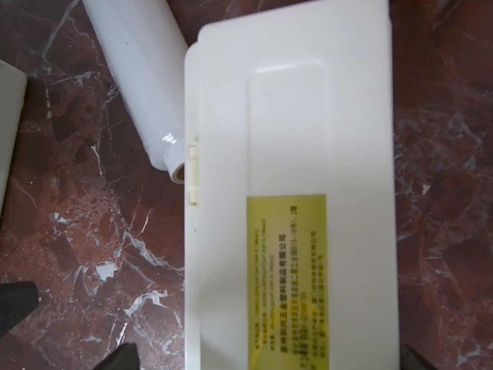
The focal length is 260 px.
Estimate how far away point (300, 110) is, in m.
0.094
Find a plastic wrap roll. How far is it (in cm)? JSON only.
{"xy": [129, 12], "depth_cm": 17.1}
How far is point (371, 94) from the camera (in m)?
0.088
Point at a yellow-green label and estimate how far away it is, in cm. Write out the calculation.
Pixel: (286, 220)
Endpoints: (248, 315), (328, 314)
Size in the image = √((328 - 248)² + (315 - 314)²) = 80 px
Actual size ≈ 2.9 cm
Distance from the camera = focal length · actual size / size in the image = 260 · 2.9 / 80 = 9.4 cm
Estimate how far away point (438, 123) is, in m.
0.166
